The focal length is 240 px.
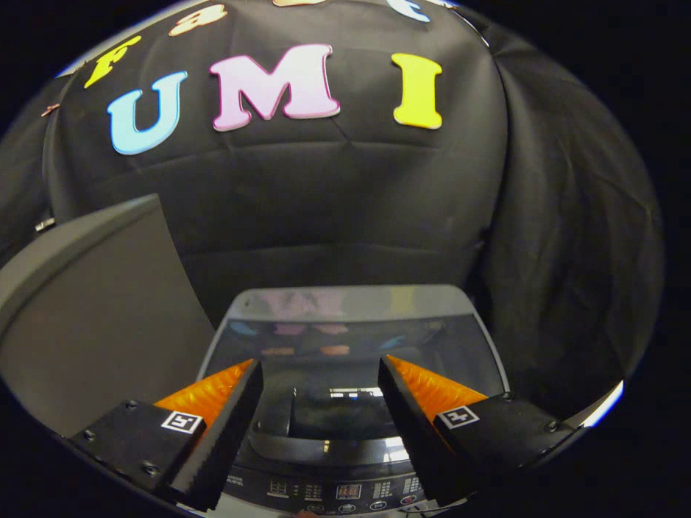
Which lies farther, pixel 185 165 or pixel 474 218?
pixel 474 218

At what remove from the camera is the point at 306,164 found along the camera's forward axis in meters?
0.60

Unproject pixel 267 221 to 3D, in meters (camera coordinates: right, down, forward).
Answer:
(-0.233, -0.132, 0.681)

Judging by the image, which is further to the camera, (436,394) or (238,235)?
(238,235)

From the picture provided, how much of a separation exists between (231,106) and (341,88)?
0.31m

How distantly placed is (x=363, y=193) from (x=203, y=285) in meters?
0.67

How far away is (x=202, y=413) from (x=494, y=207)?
0.95 meters

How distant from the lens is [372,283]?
0.85 m

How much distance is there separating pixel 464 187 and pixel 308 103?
561mm

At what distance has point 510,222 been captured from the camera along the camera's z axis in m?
0.66

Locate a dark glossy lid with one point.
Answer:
(352,342)

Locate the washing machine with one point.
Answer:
[352, 302]

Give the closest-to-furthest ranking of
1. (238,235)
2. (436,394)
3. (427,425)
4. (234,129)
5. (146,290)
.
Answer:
1. (427,425)
2. (436,394)
3. (146,290)
4. (234,129)
5. (238,235)

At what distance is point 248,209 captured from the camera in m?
0.65

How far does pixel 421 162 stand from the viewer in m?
0.63

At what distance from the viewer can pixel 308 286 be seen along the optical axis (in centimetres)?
82.7

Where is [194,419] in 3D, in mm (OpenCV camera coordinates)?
(-57, 74, 57)

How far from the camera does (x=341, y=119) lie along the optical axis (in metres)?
0.54

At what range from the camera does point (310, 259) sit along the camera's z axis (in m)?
0.77
